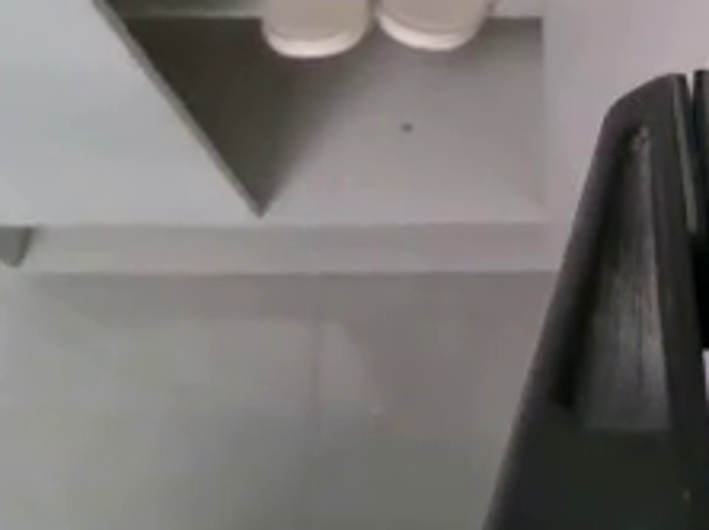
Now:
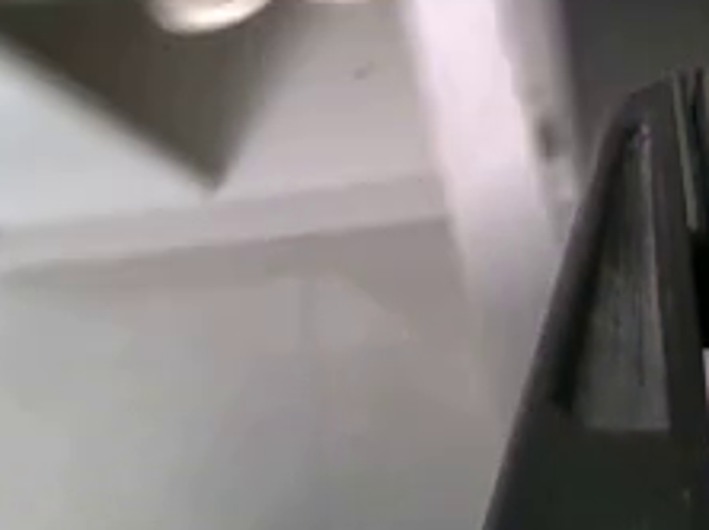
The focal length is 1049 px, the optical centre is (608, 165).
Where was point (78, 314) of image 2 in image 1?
[105, 322]
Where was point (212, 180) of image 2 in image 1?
[259, 206]
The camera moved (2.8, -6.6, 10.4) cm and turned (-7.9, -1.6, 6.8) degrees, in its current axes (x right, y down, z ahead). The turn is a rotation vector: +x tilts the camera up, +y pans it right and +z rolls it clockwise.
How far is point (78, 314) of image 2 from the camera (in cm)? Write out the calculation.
Match in image 1: (105, 322)
Lens distortion: small
Corrected for the turn = (105, 322) rotated by (7.9, 1.6, -6.8) degrees = (160, 230)
Shift in y = 230 - 314 = -84 px
Pixels from centre = 230 - 165 = 65 px
Depth = (focal length * move down - pixels from centre * move ahead) / shift = (1049 * (-6.6) - 65 * 10.4) / (-84) = (-6923.4 - 676) / (-84) = -7599.4 / (-84) = 90.5 cm
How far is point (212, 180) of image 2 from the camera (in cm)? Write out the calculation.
Match in image 1: (259, 206)
Lens distortion: small
Corrected for the turn = (259, 206) rotated by (7.9, 1.6, -6.8) degrees = (289, 101)
Shift in y = 101 - 180 = -79 px
Pixels from centre = 101 - 165 = -64 px
Depth = (focal length * move down - pixels from centre * move ahead) / shift = (1049 * (-6.6) - (-64) * 10.4) / (-79) = (-6923.4 - (-665.6)) / (-79) = -6257.8 / (-79) = 79.2 cm
